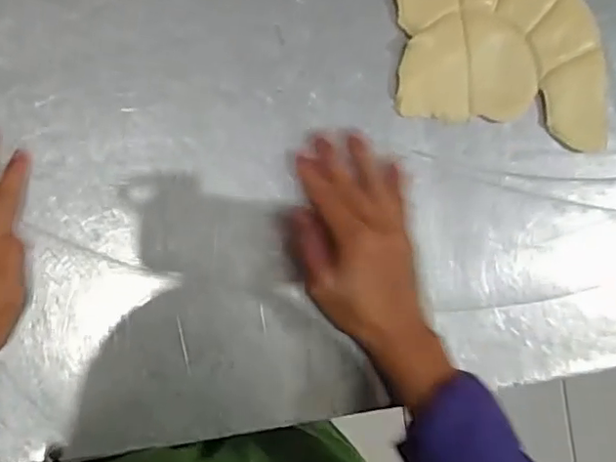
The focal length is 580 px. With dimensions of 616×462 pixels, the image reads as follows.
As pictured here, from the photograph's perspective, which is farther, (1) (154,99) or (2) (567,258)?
(2) (567,258)

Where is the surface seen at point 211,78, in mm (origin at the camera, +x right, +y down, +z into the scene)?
(-71, -110, 412)

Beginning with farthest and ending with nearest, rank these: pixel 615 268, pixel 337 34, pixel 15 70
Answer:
pixel 615 268, pixel 337 34, pixel 15 70

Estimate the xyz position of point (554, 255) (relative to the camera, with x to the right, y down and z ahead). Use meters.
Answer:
(0.185, 0.019, 0.469)

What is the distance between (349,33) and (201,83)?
0.391 ft

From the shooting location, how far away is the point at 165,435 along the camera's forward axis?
38.4 cm

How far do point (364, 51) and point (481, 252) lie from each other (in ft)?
0.572

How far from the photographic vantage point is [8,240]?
34.7 cm

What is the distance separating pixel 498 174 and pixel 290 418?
24.2cm

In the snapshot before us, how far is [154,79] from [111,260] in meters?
0.131

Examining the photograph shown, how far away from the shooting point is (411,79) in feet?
1.468

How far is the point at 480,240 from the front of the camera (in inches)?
17.85

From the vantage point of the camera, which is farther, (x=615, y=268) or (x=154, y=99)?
(x=615, y=268)

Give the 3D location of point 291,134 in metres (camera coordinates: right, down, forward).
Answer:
(-0.014, -0.070, 0.424)

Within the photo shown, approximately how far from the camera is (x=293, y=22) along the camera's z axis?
1.422ft

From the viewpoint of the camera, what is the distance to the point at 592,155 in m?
0.483

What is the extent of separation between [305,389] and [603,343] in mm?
241

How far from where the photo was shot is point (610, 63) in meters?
0.499

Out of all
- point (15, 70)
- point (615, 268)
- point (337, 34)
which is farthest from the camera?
point (615, 268)

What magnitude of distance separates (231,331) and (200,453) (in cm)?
8.4

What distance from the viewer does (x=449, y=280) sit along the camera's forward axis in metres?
0.442

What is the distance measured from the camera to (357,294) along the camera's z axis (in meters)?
0.379

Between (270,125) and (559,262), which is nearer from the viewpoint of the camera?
(270,125)
